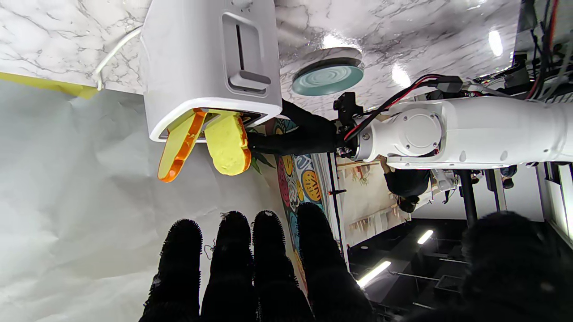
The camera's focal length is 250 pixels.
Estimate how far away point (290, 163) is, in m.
1.378
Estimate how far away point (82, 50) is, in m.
0.406
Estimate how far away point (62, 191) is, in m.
0.706
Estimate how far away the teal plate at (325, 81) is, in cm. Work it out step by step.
Physical size ≈ 17.9 cm
Opposite edges: (292, 88), (363, 72)
Size in pixels = √((363 − 292)² + (88 − 72)²) = 73 px
Distance from the camera = focal length × physical size / size in pixels = 250 × 17.9 / 73 = 61.3 cm
